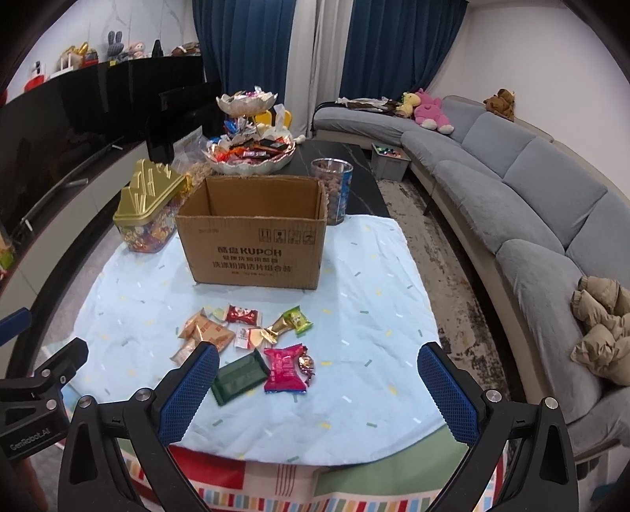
**Is the distance from the camera to the box located at x=252, y=244 greater than the distance to the grey sofa located at x=512, y=205?**
No

**Is the distance from the camera to the green packet located at x=240, y=378 greater than the distance to the point at x=386, y=238?**
No

**Is the distance from the camera to the point at x=385, y=218 greater than the distance to the point at x=439, y=158?**
No

**Is the distance from the camera to the point at x=192, y=134 greater than the distance to the point at x=198, y=80?**
No

